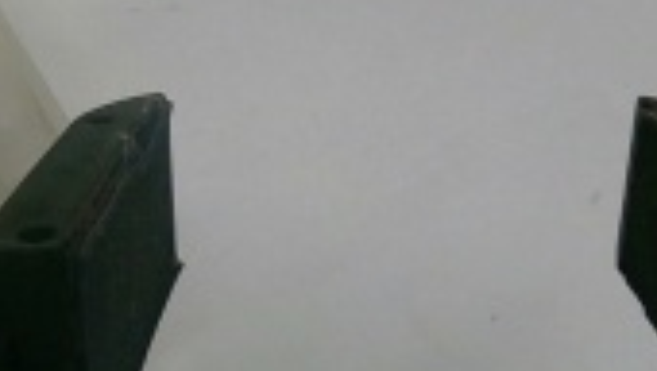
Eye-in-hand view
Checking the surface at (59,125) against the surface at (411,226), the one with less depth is the surface at (59,125).
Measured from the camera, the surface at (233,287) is 21.6 cm away.
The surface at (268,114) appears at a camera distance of 25.9 cm.
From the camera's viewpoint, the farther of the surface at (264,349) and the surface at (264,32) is the surface at (264,32).
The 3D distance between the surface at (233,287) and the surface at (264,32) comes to 10.4 cm.
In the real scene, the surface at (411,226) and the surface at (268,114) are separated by 5.9 cm, point to point.
